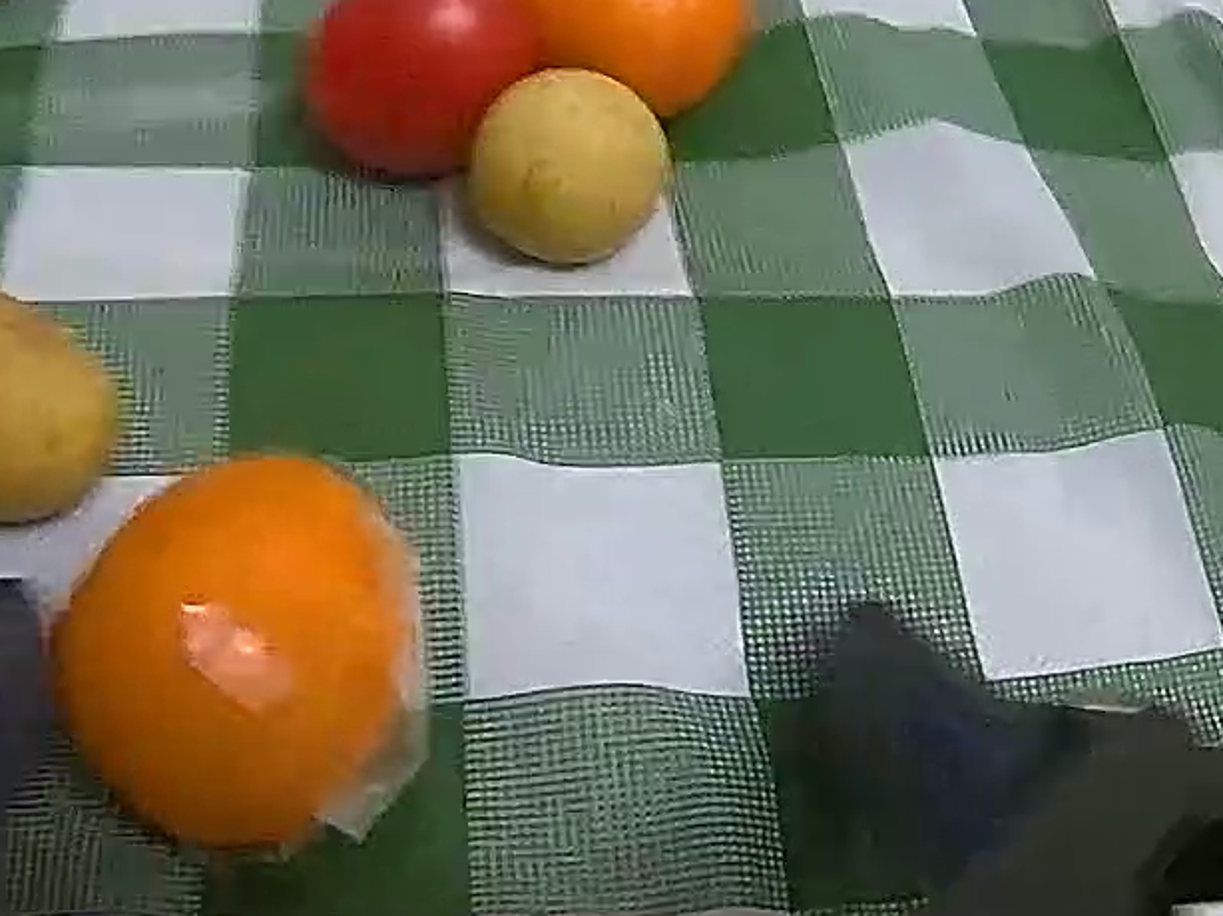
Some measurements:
Which way should the large orange near (236, 646) slide to reach the nearer side edge of the photo, left or right?
(1) right (2) left
2
After exchanging the positions of the red tomato near (413, 44) and the large orange near (236, 646), would the camera see the large orange near (236, 646) as the nearer of the two?
(1) no (2) yes
1
